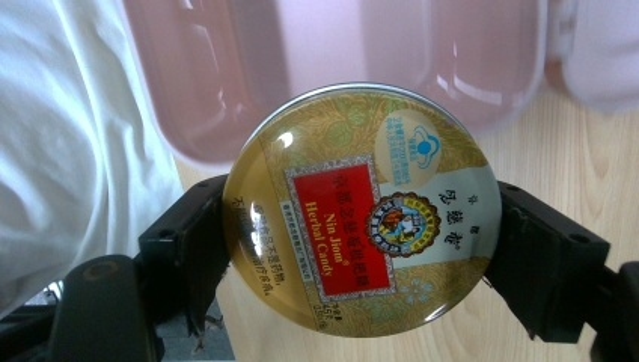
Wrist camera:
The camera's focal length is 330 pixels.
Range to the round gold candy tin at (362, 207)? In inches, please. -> 3.0 inches
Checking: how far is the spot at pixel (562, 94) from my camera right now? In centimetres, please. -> 24.4 centimetres
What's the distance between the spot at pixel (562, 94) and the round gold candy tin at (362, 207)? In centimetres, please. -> 25.0 centimetres
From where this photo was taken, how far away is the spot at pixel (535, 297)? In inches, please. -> 2.8 inches
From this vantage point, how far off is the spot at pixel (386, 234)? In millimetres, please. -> 79 millimetres
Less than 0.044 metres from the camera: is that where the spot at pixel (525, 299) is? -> no
